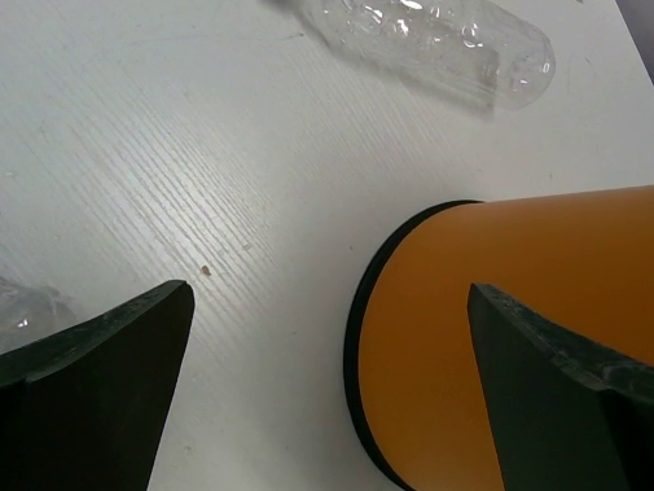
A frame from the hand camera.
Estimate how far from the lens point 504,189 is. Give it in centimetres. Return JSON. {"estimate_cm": 41.9}
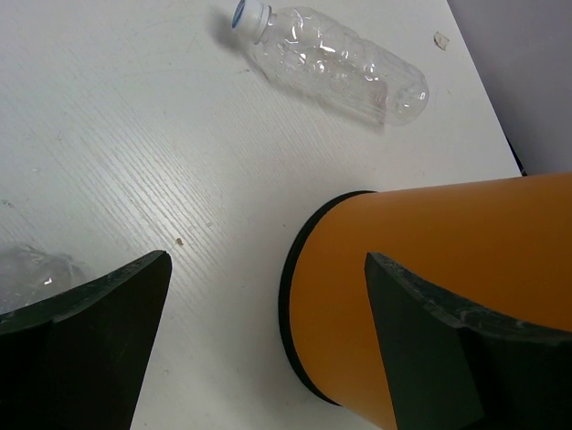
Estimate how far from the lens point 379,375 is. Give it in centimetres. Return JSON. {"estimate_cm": 23.6}
